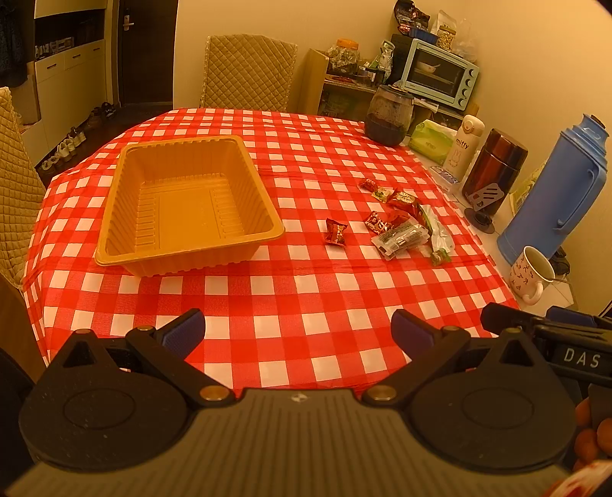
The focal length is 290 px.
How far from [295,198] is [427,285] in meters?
0.263

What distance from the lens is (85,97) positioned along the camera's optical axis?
6.462 feet

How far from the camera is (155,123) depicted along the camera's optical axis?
25.40 inches

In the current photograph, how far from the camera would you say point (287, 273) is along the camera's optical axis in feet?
1.210

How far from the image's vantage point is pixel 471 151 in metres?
0.628

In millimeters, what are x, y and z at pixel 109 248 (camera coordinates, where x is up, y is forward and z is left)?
(-8, 271, 213)

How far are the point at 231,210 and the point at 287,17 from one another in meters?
1.367

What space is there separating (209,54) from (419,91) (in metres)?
1.068

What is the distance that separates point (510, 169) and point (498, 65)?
1.051 m

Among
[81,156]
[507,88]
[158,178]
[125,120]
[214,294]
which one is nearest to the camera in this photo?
[214,294]

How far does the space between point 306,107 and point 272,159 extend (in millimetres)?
938

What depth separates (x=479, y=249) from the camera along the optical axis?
0.488 metres

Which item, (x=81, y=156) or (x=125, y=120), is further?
(x=125, y=120)

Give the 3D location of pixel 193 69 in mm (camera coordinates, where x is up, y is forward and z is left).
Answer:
(960, 1309, 585)

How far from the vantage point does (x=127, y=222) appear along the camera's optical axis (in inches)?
13.59

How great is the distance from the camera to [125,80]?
2477mm

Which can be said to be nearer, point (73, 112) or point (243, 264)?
point (243, 264)

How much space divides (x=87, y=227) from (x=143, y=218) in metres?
0.098

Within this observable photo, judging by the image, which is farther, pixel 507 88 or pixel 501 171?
pixel 507 88

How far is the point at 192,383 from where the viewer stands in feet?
0.206

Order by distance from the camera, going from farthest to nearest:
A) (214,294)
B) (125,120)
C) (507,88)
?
1. (125,120)
2. (507,88)
3. (214,294)

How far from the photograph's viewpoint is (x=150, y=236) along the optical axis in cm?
36.9

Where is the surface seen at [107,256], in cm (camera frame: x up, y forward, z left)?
(-1.6, 25.3, 20.2)
